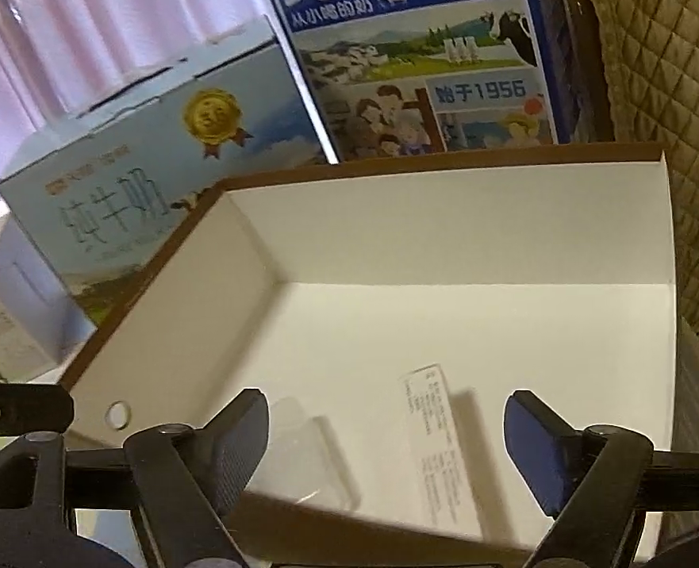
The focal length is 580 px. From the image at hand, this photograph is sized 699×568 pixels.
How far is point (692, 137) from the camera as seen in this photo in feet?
1.731

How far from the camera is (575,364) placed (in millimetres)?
363

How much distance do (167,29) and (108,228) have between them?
1.006 m

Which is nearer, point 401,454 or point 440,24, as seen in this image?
point 401,454

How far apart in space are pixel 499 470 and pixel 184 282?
0.868 ft

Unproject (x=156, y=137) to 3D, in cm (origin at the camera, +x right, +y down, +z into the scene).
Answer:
(-15.7, -11.7, 45.4)

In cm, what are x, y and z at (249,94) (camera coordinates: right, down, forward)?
(-8.1, -15.0, 45.1)

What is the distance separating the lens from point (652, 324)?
0.358 metres

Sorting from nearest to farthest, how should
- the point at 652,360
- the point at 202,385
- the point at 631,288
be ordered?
the point at 652,360, the point at 631,288, the point at 202,385

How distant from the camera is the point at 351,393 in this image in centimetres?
41.7

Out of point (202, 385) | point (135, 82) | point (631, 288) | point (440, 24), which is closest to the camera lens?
point (631, 288)

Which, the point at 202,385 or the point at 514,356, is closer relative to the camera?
the point at 514,356

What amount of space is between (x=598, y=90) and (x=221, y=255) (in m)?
0.384

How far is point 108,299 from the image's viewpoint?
532 mm

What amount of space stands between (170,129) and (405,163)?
0.196m

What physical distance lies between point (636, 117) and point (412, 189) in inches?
11.52

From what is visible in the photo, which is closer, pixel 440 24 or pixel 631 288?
pixel 631 288

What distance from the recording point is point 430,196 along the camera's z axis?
0.403m

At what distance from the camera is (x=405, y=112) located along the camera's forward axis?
0.494m

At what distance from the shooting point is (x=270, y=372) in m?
0.461

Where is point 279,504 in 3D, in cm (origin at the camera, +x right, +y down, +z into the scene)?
(-2.8, 8.7, 22.2)

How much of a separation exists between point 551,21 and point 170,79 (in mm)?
308

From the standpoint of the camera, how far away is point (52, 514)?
0.066 m
